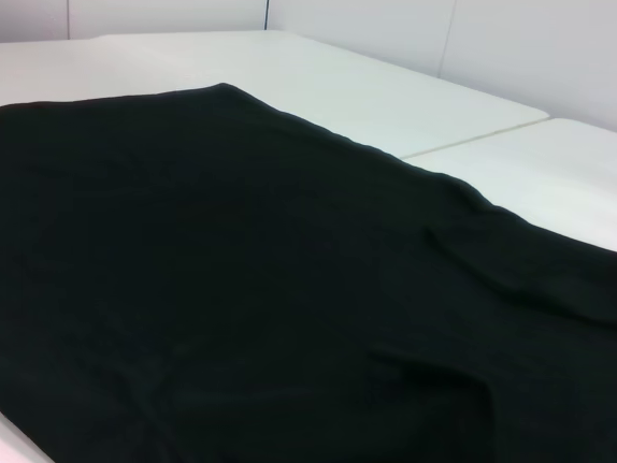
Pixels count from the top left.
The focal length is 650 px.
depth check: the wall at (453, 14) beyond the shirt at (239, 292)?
yes
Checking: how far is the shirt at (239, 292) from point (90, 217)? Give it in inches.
That's roughly 5.4 inches.
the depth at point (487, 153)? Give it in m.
It's roughly 0.740 metres from the lens.
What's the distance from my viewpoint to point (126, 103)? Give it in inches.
27.7 inches, roughly.
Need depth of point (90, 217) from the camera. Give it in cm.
Close to 46.8 centimetres.
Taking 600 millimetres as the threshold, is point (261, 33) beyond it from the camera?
yes
